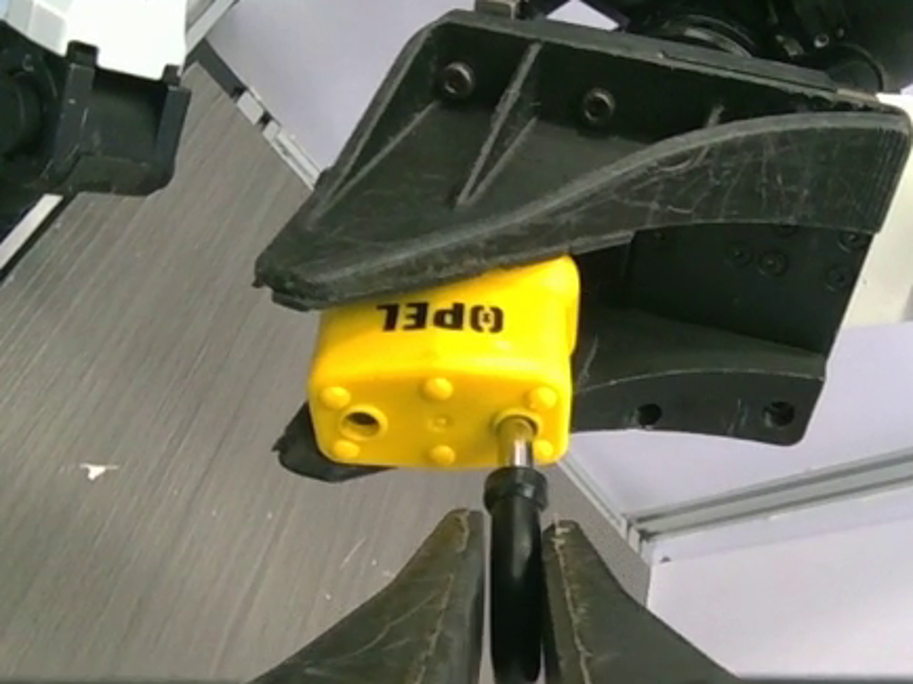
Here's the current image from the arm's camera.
The segment joining the yellow padlock at <447, 358> and the key at <516, 531> has a length of 3 centimeters.
The yellow padlock at <447, 358> measures 4 centimeters across.
Measured from the camera, the yellow padlock at <447, 358> is 15 centimeters away.
